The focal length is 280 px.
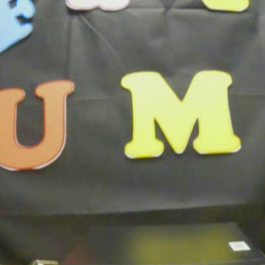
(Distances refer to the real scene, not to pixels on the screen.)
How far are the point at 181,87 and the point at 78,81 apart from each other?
0.324 metres

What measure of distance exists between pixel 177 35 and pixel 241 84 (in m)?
0.294

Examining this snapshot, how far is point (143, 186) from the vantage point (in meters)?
0.776

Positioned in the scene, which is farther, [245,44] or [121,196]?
[245,44]

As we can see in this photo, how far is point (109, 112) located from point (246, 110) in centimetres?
41.9

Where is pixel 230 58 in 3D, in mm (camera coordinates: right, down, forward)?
(323, -306, 889)

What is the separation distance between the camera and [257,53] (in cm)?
88.1

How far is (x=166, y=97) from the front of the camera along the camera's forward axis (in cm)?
85.5

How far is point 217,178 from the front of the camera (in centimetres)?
76.4

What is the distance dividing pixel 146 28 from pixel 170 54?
147 millimetres

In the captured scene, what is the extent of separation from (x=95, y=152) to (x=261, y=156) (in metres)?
0.491

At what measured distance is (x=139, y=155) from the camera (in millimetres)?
801

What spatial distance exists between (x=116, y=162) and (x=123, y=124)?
13.2 centimetres

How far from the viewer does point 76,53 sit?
898 mm

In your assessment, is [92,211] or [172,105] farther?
[172,105]

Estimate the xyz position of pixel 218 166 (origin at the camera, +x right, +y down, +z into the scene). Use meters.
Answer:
(0.251, 0.107, 0.776)

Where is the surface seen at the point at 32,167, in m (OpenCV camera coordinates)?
(-0.301, 0.107, 0.794)

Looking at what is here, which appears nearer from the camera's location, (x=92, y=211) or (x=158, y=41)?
(x=92, y=211)

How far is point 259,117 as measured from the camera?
80.8cm

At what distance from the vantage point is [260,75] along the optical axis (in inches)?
33.69

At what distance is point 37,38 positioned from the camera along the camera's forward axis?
3.023ft
